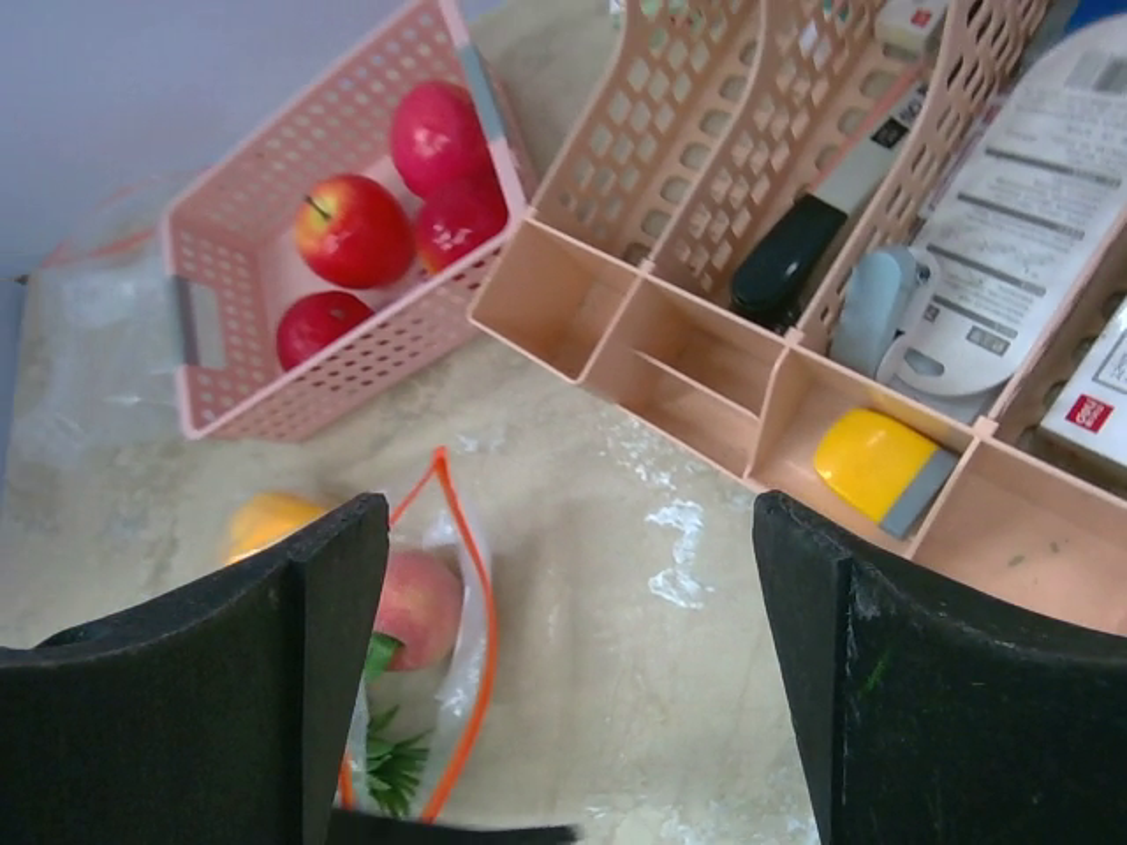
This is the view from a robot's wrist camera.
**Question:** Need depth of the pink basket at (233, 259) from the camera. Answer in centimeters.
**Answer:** 57.9cm

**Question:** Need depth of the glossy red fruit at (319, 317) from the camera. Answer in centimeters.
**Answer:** 45.7cm

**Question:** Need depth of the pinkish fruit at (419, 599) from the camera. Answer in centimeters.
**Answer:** 39.4cm

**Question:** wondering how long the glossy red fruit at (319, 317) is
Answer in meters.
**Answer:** 0.061m

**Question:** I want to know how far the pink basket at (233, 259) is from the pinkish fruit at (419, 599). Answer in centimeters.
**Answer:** 36.3cm

